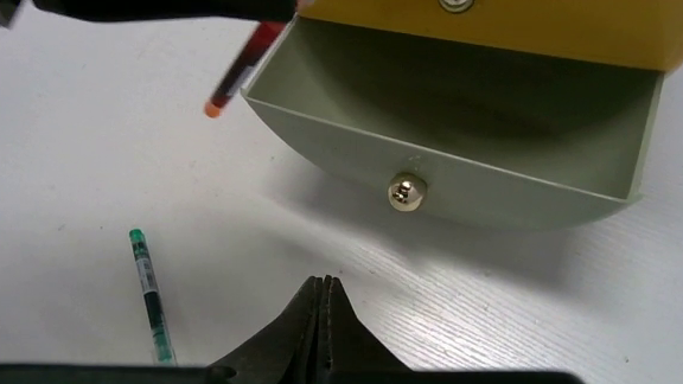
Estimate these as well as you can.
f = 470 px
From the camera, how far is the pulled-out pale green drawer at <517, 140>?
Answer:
0.308 m.
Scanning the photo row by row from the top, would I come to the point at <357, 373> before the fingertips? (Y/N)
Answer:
N.
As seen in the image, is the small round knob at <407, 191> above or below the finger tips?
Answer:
Above.
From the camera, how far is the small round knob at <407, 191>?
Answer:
0.263 m.
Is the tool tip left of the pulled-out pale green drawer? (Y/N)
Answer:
Y.
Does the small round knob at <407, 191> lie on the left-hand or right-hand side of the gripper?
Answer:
Right.
